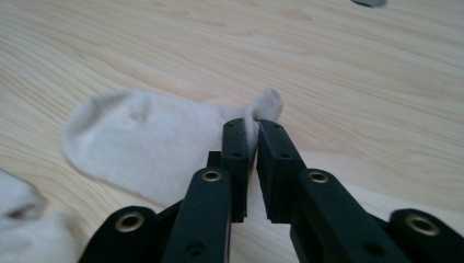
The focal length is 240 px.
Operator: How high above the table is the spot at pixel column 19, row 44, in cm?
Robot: 0.0 centimetres.
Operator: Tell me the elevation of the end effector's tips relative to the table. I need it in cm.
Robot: 4.7 centimetres.
